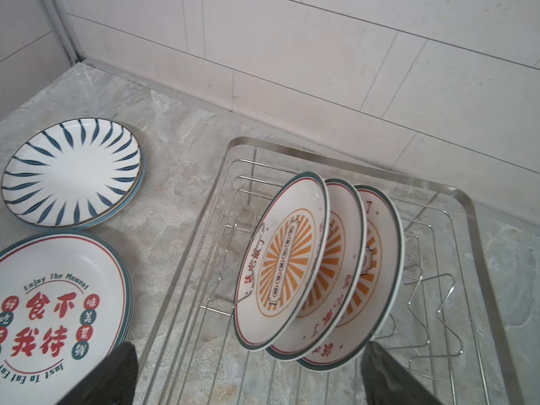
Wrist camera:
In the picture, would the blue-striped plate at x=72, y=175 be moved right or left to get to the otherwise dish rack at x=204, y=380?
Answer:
Right.
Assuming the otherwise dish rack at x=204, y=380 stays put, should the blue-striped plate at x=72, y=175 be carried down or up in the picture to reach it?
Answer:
Down.
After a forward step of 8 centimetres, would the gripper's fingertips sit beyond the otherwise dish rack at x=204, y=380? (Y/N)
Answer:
N.
